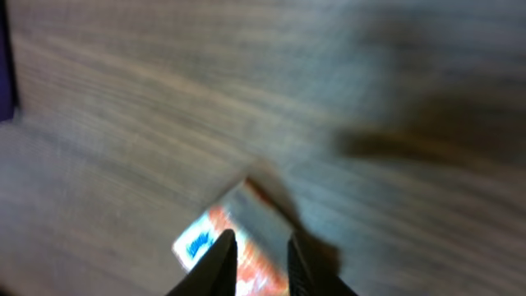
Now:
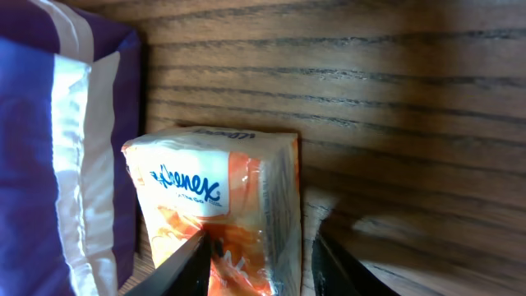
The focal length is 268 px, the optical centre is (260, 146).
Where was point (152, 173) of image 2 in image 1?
out of view
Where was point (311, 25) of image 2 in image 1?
out of view
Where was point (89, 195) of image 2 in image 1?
out of view
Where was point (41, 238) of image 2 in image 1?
out of view
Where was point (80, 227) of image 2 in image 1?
out of view
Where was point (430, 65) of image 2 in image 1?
out of view
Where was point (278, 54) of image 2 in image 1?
out of view
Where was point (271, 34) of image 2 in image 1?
out of view
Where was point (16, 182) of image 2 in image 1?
out of view
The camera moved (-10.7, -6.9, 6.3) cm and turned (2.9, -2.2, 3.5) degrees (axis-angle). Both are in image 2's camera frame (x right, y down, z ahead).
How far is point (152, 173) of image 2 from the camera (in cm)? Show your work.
Match in image 1: out of view, so can't triangulate
Depth: about 8.6 cm
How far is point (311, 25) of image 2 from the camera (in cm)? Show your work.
Match in image 1: out of view, so can't triangulate
Depth: about 7.5 cm
